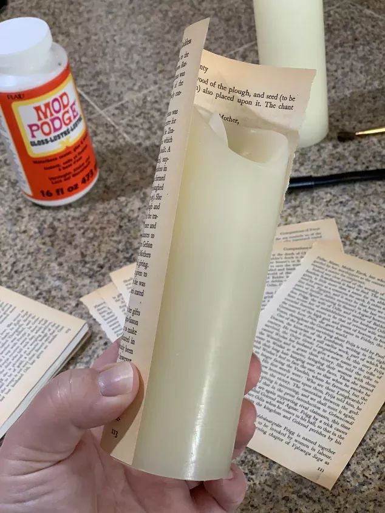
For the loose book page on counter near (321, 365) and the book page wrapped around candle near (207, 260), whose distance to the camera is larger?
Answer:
The loose book page on counter.
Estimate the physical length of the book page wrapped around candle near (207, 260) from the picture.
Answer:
190 millimeters.
